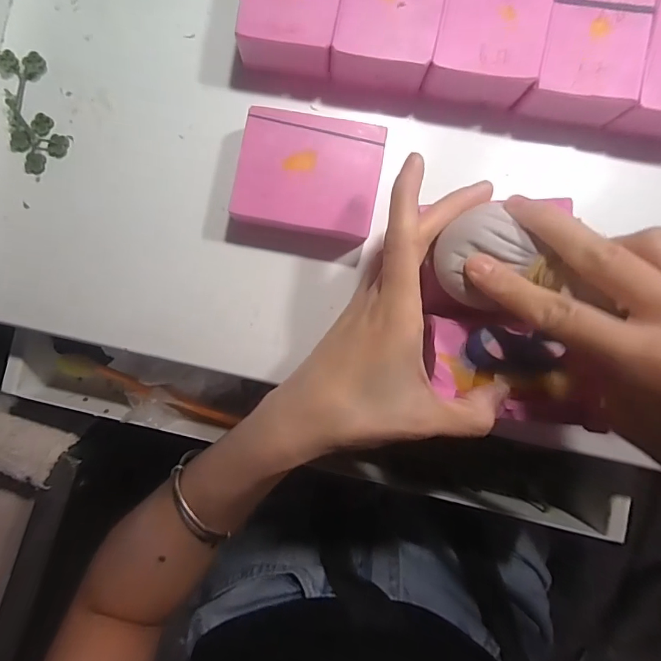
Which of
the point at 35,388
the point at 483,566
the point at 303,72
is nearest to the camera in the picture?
the point at 303,72

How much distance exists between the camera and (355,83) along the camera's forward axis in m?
0.246

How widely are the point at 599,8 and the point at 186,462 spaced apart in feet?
1.141

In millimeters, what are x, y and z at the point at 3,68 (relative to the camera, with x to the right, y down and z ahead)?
(-220, -176, 245)

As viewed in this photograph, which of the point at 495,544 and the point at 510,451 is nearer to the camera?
the point at 510,451

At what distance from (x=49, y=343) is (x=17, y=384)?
38 mm

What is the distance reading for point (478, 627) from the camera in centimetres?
36.4

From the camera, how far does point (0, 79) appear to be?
0.817ft

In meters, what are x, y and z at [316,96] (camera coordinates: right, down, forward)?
(-0.011, -0.151, 0.258)

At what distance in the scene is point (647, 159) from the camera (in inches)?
10.92

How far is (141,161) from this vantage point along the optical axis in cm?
25.7

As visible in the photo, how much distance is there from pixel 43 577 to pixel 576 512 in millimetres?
401

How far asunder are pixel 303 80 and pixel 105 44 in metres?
0.139

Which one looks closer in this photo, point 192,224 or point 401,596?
point 192,224

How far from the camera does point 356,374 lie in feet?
0.655

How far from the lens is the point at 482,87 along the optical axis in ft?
0.804

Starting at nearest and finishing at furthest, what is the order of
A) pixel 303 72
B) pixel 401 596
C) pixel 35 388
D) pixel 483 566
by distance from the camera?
pixel 303 72 < pixel 35 388 < pixel 401 596 < pixel 483 566

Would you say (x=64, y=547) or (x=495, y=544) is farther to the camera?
(x=495, y=544)

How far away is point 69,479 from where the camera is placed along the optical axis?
12.98 inches

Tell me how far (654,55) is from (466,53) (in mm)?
99

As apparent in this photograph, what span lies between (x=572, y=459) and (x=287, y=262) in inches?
9.93

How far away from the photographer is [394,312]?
0.661 ft

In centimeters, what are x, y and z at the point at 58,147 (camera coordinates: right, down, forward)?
(-18.1, -12.2, 25.0)
